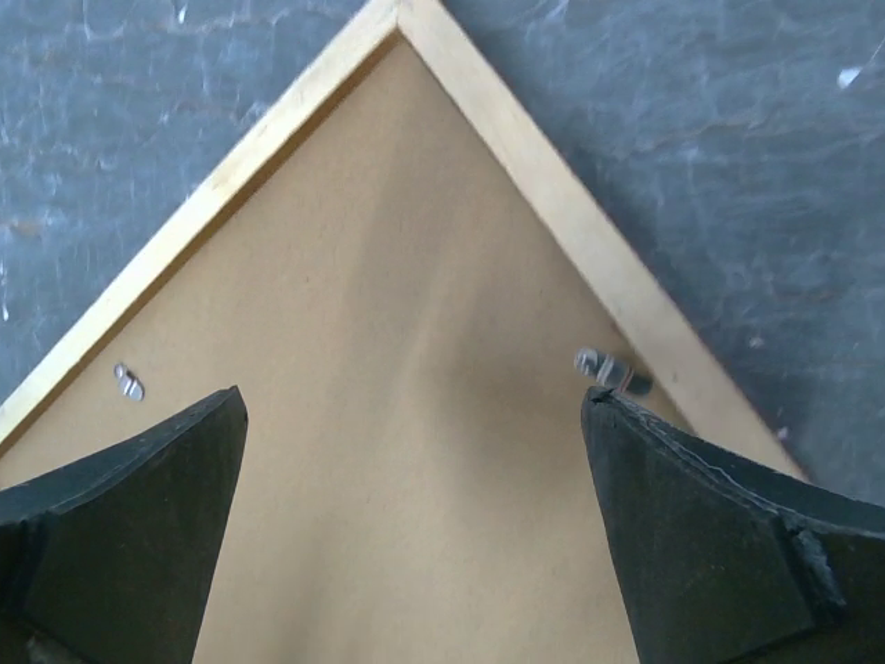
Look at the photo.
Query: Would you say the board located at (375, 280) is left or right of the gripper?
Result: Left
Query: how far do the fingers have to go forward to get to the board located at (375, 280)
(Unit: centimetres)
Result: Roughly 6.8 cm
